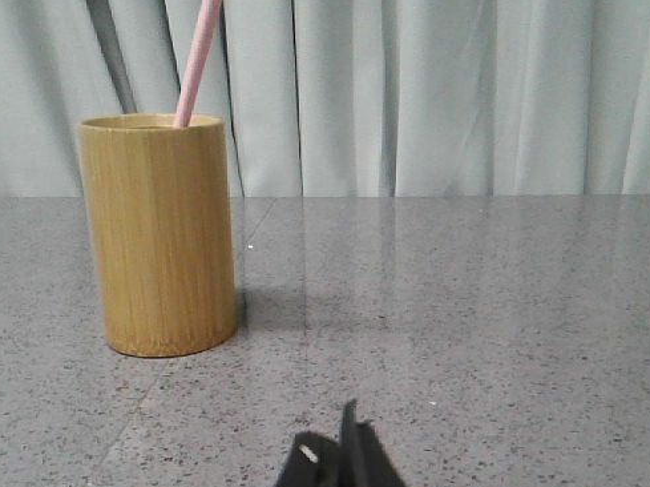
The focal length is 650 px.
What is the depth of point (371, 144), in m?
0.742
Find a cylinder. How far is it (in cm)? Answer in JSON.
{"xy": [161, 236], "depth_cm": 35.5}
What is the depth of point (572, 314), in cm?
42.9
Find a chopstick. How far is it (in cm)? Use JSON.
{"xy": [198, 56], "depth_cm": 32.5}
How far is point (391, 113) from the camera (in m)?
0.732
